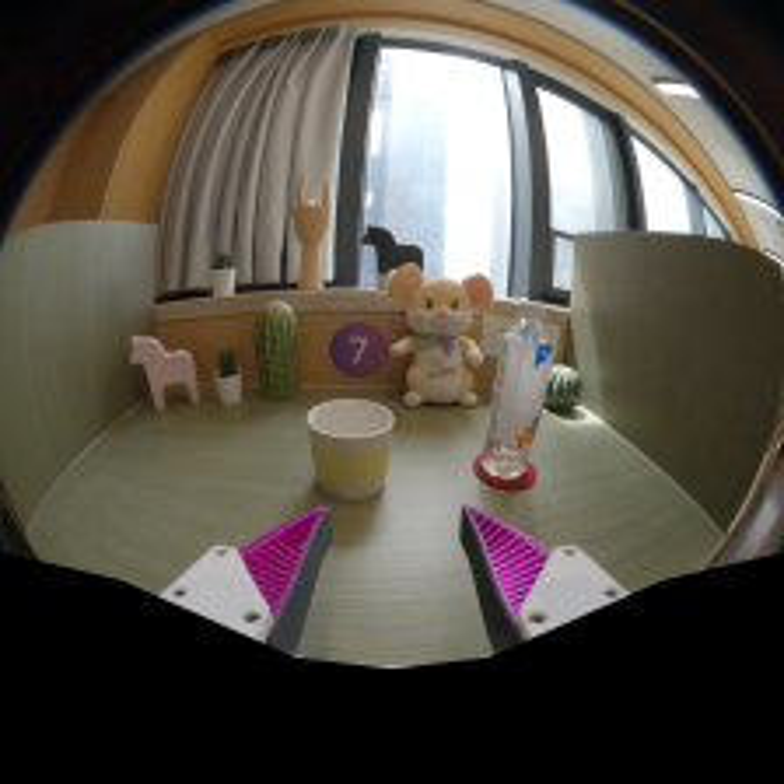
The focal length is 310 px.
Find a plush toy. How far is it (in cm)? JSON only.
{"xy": [439, 372], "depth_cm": 55.0}
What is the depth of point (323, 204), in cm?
60.2
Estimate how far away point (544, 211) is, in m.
1.01
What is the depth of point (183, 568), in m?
0.19
